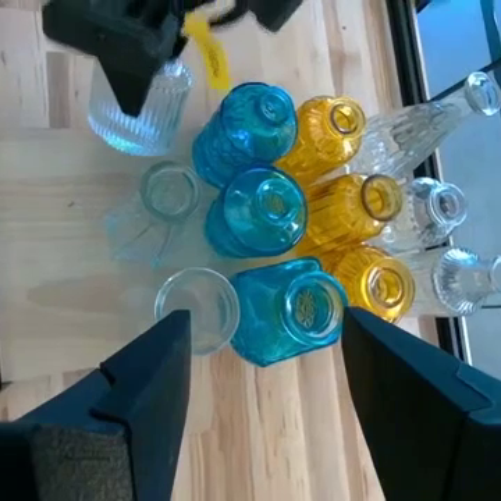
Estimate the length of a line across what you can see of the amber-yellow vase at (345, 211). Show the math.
Actual size ≈ 5.4 cm
Edge pixels: (336, 179), (355, 246)
Apparent size = sqrt((355 - 336)^2 + (246 - 179)^2) = 70 px
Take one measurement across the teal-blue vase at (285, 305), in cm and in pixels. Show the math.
Actual size ≈ 6.0 cm
Edge pixels: (276, 265), (297, 356)
Apparent size = sqrt((297 - 276)^2 + (356 - 265)^2) = 93 px
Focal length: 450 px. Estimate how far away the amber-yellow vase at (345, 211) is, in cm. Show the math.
Depth = focal length * actual size / apparent size = 450 * 5.4 / 70 = 34.7 cm
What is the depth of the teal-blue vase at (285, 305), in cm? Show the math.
Depth = focal length * actual size / apparent size = 450 * 6.0 / 93 = 29.0 cm
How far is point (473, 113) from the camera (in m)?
0.340
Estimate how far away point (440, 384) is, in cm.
6.7
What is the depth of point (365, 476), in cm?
46.7
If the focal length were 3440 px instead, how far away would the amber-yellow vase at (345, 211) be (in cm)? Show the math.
Depth = focal length * actual size / apparent size = 3440 * 5.4 / 70 = 265.4 cm
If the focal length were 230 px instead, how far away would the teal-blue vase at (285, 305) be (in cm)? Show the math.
Depth = focal length * actual size / apparent size = 230 * 6.0 / 93 = 14.8 cm
